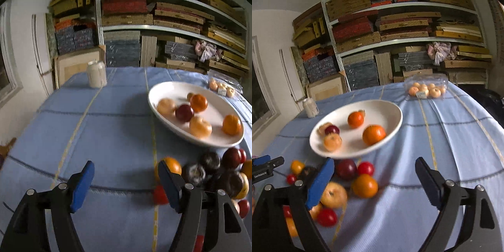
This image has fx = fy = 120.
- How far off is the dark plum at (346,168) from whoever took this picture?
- ~19.2 cm.
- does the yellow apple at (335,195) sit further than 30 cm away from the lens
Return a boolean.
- False
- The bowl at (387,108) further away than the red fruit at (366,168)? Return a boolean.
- True
